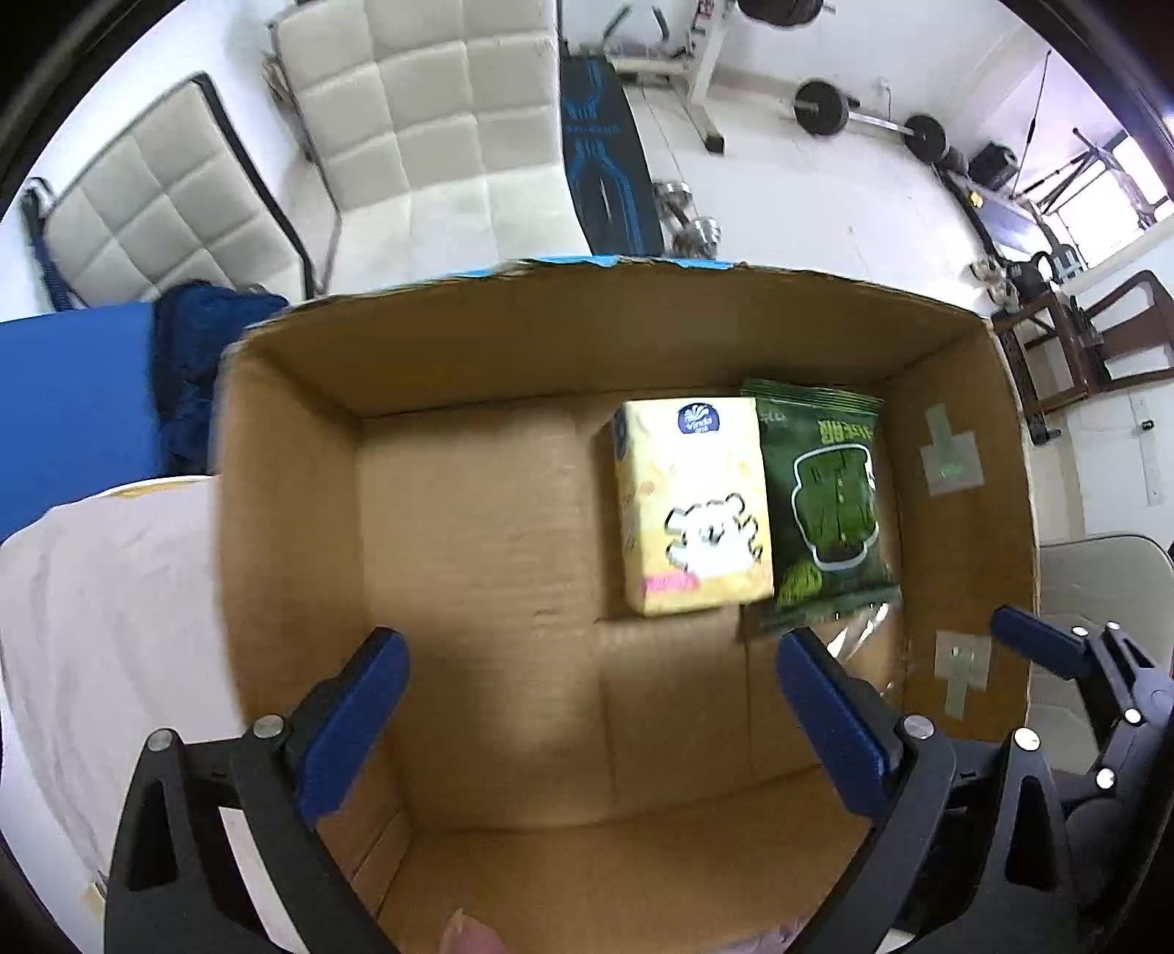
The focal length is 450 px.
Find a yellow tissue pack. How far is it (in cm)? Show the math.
Location: (695, 528)
Opposite edges: (683, 398), (701, 608)
Apparent size = √((701 - 683)² + (608 - 398)²) = 211 px
True size ≈ 10.0 cm
Distance from the camera = focal length · true size / apparent size = 450 · 10.0 / 211 = 21.3 cm
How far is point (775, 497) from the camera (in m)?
0.21
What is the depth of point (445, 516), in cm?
23.2
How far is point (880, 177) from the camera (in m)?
1.25
